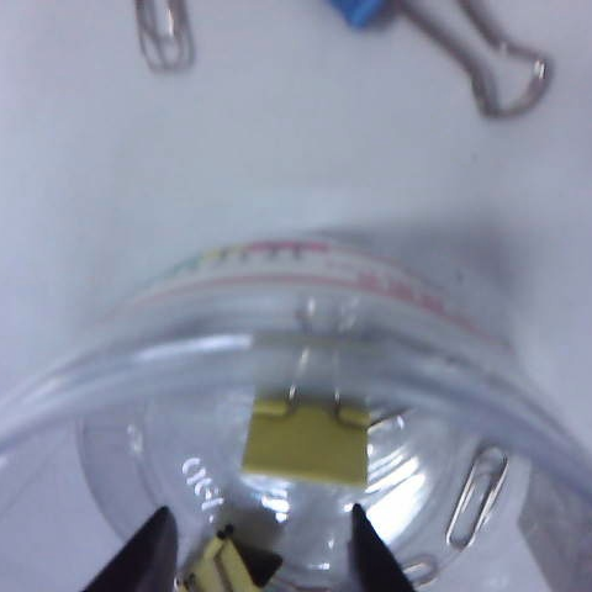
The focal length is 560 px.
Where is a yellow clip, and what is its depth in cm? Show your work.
Location: (313, 443)
Endpoints: (250, 434), (365, 447)
Apparent size = √((365 - 250)² + (447 - 434)²) = 116 px
Real size ≈ 2.4 cm
Depth = focal length · real size / apparent size = 560 · 2.4 / 116 = 11.6 cm
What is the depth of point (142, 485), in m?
0.132
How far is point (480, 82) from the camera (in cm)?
10.8
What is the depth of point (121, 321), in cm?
12.0
